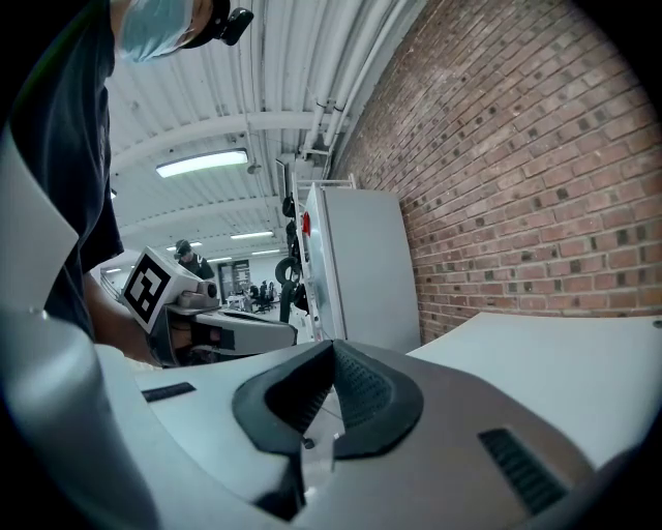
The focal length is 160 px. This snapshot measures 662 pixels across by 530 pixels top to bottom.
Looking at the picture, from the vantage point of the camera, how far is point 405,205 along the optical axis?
972 mm

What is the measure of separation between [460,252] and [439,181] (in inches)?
15.42

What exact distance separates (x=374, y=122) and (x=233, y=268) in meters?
4.722

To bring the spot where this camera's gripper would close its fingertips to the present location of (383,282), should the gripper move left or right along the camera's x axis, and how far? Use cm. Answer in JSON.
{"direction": "right", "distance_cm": 28.6}

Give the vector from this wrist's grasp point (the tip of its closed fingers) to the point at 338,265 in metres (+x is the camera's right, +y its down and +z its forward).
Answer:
(0.036, -0.038, 0.668)

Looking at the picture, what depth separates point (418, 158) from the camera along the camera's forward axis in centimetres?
77.9

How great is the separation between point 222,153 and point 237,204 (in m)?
1.880

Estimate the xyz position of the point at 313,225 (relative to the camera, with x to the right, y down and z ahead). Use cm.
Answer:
(-10.9, -21.6, 88.2)

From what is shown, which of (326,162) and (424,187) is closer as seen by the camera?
(424,187)

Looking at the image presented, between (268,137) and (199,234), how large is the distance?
357.2cm

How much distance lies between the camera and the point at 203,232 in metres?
3.559

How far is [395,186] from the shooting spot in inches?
40.68

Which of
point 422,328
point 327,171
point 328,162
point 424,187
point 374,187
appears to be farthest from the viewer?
point 327,171

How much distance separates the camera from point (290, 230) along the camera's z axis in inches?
77.46

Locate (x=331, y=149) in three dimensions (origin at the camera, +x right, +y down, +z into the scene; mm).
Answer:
(-17, -1367, 1649)

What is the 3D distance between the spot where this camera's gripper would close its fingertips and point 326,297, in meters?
0.726

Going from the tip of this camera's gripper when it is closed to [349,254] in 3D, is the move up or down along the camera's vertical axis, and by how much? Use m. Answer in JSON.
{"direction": "up", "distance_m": 0.096}

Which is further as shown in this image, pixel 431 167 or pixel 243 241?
pixel 243 241

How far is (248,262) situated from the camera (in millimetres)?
4294

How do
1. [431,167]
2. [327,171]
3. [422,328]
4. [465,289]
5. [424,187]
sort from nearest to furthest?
[465,289]
[431,167]
[424,187]
[422,328]
[327,171]

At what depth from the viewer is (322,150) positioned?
1.738m

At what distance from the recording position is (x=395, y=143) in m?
0.920

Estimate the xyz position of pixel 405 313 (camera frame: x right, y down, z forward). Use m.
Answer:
(0.438, 0.304, 0.862)

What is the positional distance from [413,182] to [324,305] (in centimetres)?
94.7

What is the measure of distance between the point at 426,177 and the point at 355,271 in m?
0.693

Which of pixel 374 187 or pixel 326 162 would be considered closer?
pixel 374 187

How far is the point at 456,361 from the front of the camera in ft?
1.047
